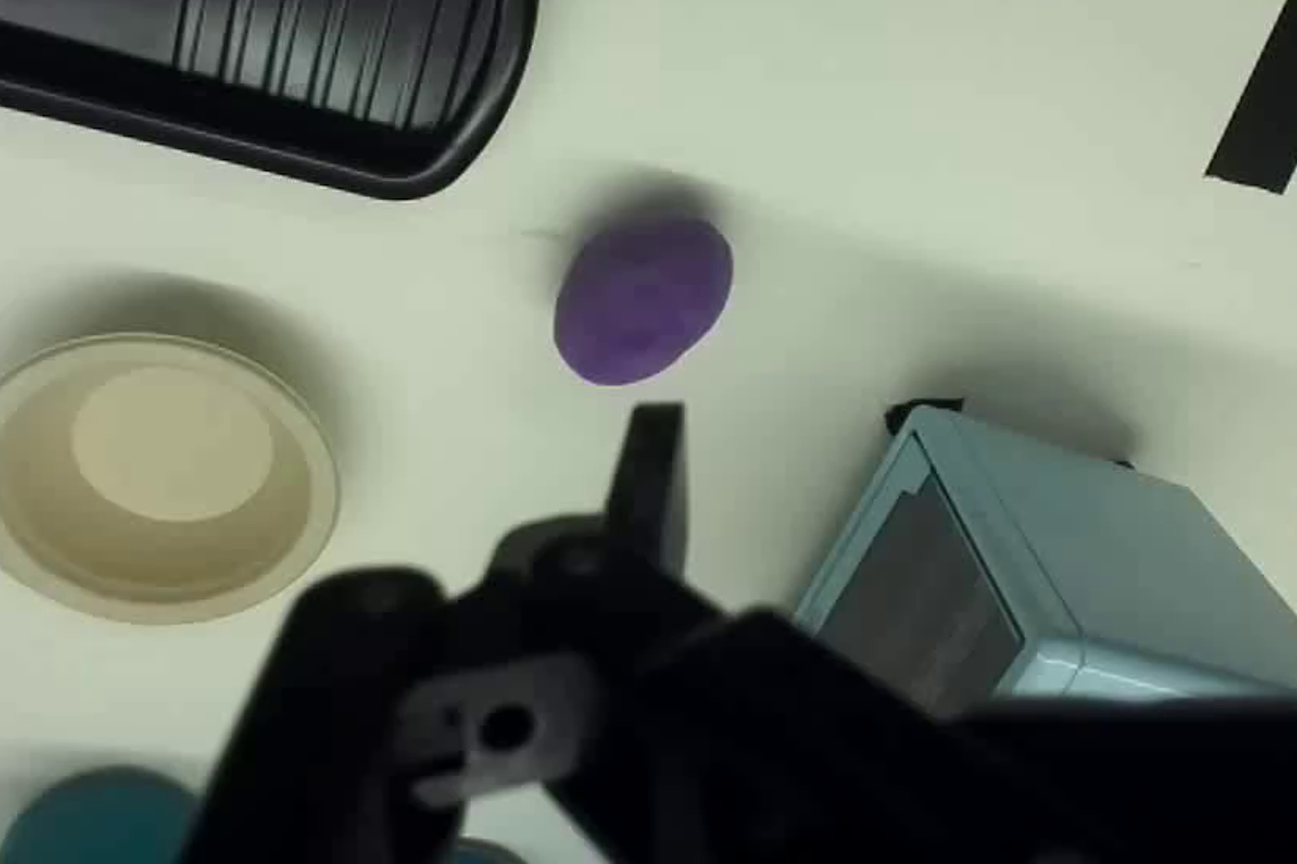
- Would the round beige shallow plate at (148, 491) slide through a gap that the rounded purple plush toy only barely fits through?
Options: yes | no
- no
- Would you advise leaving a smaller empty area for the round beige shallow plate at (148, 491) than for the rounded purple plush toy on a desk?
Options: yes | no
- no
